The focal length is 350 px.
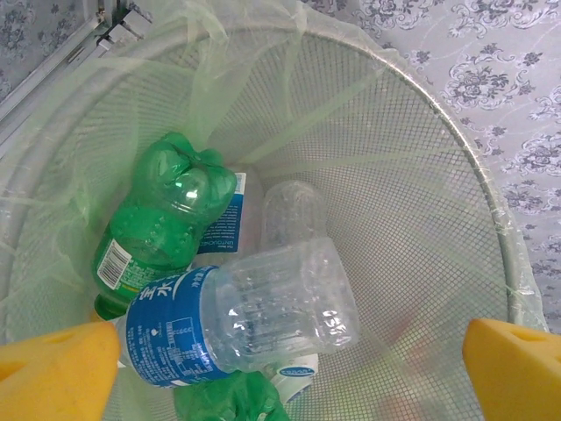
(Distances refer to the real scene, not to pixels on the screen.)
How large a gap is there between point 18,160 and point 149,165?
0.087 metres

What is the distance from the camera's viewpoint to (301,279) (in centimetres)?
17.3

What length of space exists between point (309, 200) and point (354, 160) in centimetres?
6.6

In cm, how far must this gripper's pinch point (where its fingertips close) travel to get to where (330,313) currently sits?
8.6

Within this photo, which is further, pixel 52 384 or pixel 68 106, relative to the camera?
pixel 68 106

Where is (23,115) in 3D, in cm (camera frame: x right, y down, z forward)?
(-27.9, -10.2, 36.3)

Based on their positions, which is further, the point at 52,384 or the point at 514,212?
the point at 514,212

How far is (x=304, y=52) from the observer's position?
0.181 metres

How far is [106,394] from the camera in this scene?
8.9cm

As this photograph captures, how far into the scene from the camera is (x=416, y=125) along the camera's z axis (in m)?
0.222

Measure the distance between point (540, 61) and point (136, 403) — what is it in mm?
401

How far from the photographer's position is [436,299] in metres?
0.248

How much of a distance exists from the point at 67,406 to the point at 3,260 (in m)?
0.057

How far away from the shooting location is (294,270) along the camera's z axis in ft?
0.574

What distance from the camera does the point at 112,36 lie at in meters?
0.430

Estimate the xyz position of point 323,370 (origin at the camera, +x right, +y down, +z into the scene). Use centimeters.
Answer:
(3.4, 14.1, 30.2)

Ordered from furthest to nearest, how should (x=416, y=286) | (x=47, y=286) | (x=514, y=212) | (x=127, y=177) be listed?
(x=514, y=212), (x=416, y=286), (x=127, y=177), (x=47, y=286)

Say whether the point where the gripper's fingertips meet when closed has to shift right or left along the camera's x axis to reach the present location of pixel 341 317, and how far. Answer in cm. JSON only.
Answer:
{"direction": "right", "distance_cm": 2.8}

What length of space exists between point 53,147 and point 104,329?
6.7cm

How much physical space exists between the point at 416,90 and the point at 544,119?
0.205 meters

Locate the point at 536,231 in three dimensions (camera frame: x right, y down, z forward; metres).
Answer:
(0.342, 0.029, 0.463)

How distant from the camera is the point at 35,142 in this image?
0.113 m

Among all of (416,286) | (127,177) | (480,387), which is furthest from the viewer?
(416,286)

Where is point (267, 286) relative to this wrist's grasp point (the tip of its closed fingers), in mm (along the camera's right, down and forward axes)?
(-10, 3, 83)

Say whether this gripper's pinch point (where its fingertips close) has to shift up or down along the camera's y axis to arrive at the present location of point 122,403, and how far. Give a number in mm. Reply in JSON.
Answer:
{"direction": "down", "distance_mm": 85}

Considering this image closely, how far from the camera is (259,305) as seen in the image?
174mm
